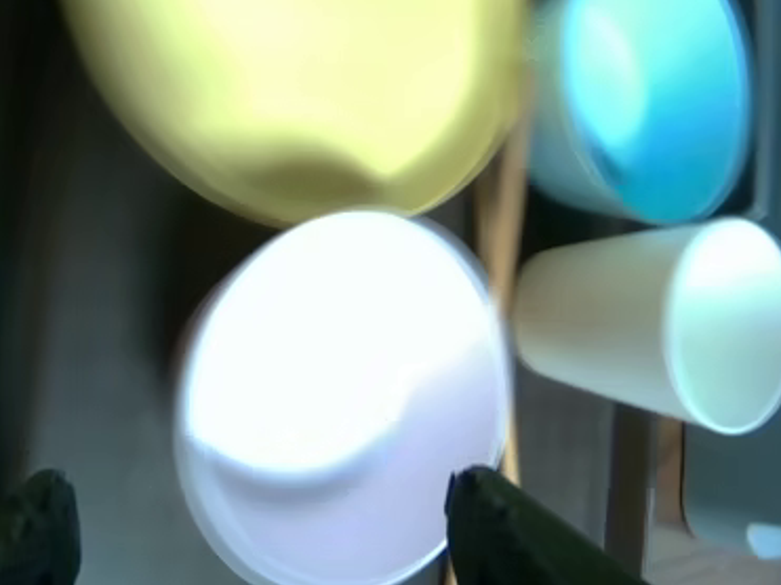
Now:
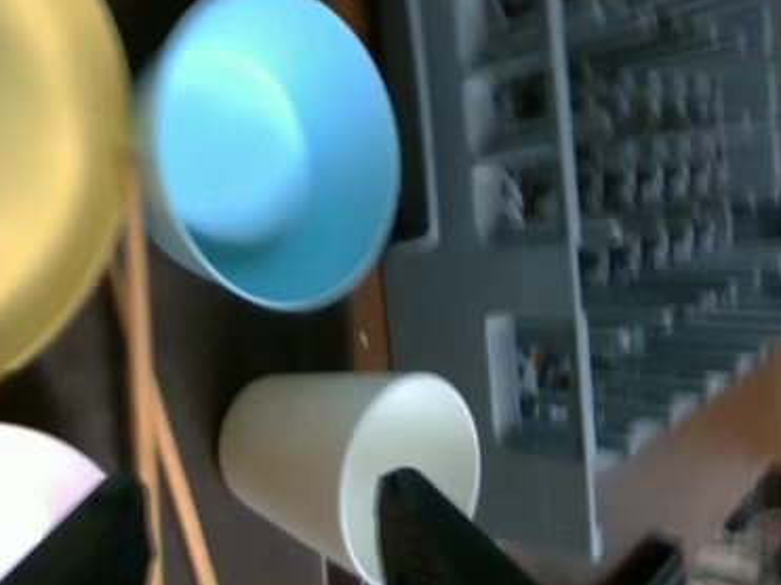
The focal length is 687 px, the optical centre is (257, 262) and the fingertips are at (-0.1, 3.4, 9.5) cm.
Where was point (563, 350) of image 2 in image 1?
out of view
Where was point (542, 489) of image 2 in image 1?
out of view
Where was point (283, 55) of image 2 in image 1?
[642, 9]
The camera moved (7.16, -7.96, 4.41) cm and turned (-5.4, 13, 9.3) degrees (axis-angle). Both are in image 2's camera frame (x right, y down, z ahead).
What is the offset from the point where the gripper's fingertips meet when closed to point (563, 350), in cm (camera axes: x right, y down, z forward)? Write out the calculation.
Same point in image 1: out of view, so can't triangulate
Estimated depth ≈ 29.2 cm
Right of the camera = (x - centre x) × depth / focal length = (563 - 257) × 29.2 / 687 = 13.0 cm
Down from the camera = (y - centre y) × depth / focal length = (350 - 262) × 29.2 / 687 = 3.7 cm
Offset = (right, down, depth) - fingertips = (13.0, 3.7, 29.2) - (-0.1, 3.4, 9.5) = (13.1, 0.3, 19.7) cm
Between the fingers? no
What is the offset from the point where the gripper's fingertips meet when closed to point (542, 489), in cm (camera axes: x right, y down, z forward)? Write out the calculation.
Same point in image 1: out of view, so can't triangulate
Estimated depth ≈ 30.2 cm
Right of the camera = (x - centre x) × depth / focal length = (542 - 257) × 30.2 / 687 = 12.5 cm
Down from the camera = (y - centre y) × depth / focal length = (489 - 262) × 30.2 / 687 = 10.0 cm
Offset = (right, down, depth) - fingertips = (12.5, 10.0, 30.2) - (-0.1, 3.4, 9.5) = (12.6, 6.6, 20.7) cm
Between the fingers? no
